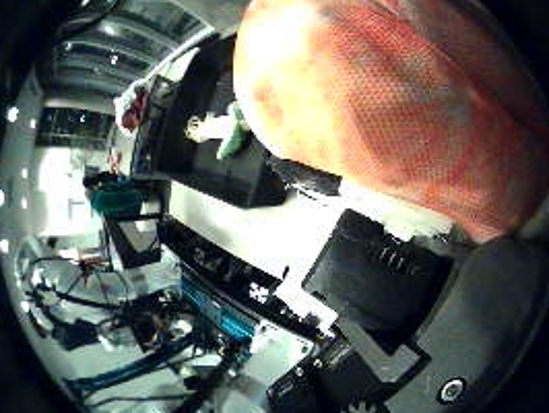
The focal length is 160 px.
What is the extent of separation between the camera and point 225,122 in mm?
340

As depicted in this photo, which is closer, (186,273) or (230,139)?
(230,139)

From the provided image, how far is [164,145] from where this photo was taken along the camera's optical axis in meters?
0.390

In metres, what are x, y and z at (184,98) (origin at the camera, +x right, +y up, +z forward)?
(-0.282, 0.335, 0.379)

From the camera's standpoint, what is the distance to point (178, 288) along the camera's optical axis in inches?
19.00

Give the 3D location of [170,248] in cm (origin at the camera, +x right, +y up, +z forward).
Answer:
(-39.3, -15.9, 51.1)

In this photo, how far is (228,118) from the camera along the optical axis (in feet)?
1.113

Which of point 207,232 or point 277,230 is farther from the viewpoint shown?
point 207,232

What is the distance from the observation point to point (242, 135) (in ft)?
1.185

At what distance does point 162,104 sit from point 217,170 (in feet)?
9.339

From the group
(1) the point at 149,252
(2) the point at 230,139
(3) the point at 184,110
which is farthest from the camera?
(1) the point at 149,252

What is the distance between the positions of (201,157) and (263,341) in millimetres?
570

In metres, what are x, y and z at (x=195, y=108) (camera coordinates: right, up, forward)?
(-0.262, 0.318, 0.421)

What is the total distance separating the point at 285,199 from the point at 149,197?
2.134 metres

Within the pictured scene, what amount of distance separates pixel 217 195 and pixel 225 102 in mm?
348

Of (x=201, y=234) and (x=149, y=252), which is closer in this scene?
(x=201, y=234)

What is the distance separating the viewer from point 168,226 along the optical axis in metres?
1.224

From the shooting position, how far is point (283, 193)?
0.333m

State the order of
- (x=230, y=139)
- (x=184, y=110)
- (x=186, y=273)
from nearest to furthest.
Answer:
1. (x=230, y=139)
2. (x=184, y=110)
3. (x=186, y=273)

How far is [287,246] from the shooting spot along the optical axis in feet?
1.160

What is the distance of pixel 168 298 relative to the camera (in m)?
0.476

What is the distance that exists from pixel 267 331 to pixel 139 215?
1.448 metres

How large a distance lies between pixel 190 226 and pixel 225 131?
360 millimetres
